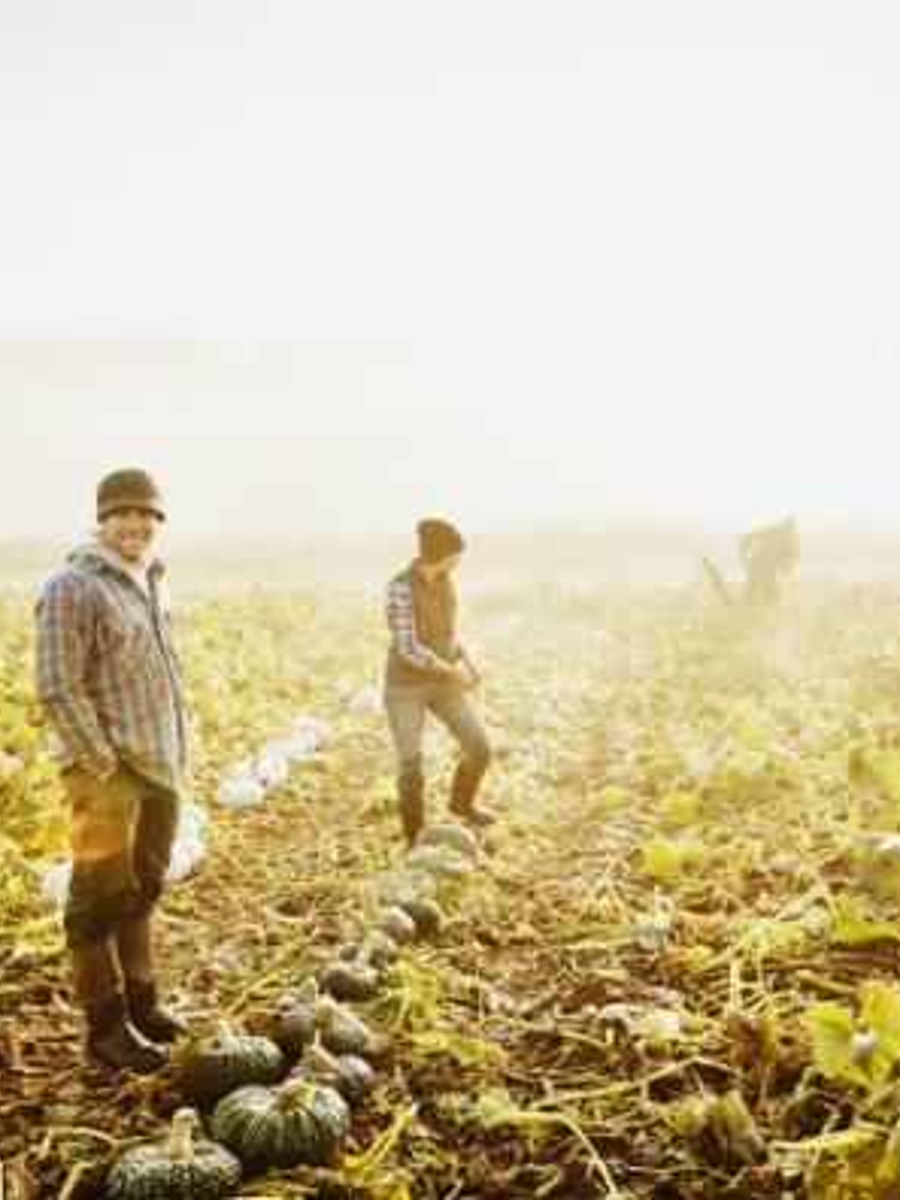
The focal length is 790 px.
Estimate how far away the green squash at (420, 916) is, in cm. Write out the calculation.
Endpoints: (395, 895), (440, 935)
Physical size: about 35.6 cm
Size in the image = sqrt((440 - 395)^2 + (935 - 895)^2) = 60 px
Depth = focal length * physical size / size in the image = 790 * 35.6 / 60 = 468.7 cm
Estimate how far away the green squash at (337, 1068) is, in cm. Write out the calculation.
Endpoints: (301, 1055), (373, 1088)
Physical size: about 31.9 cm
Size in the image = sqrt((373 - 301)^2 + (1088 - 1055)^2) = 79 px
Depth = focal length * physical size / size in the image = 790 * 31.9 / 79 = 319.0 cm
